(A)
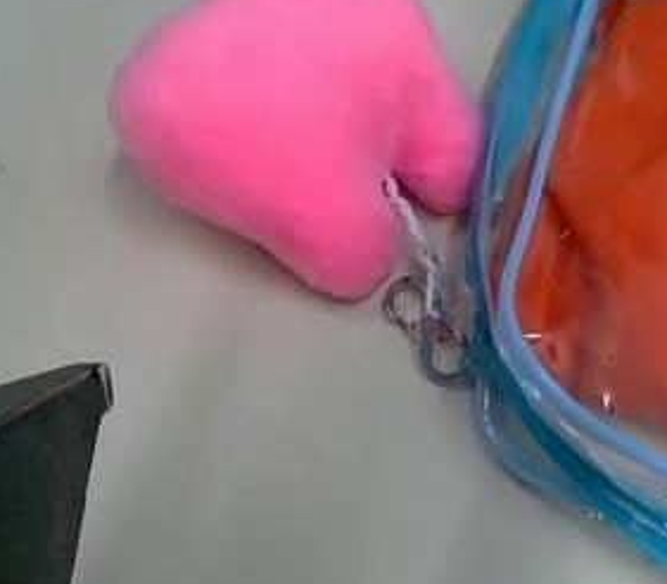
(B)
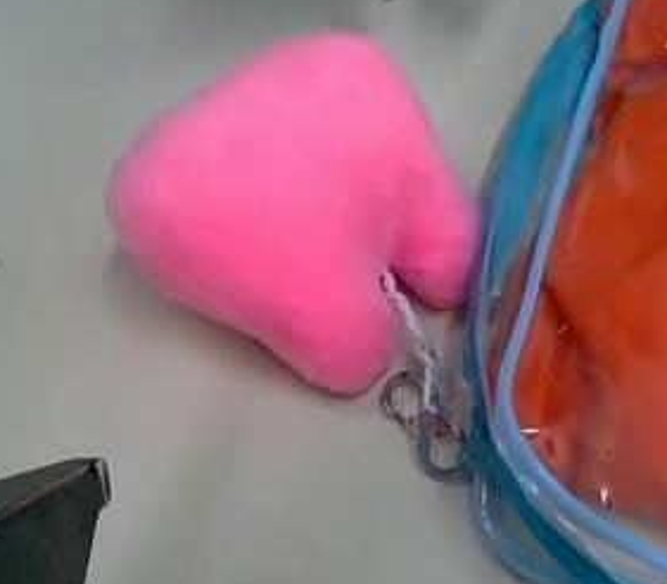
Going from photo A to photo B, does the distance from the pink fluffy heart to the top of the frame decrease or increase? increase
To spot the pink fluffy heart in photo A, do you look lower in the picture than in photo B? no
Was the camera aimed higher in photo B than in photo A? yes
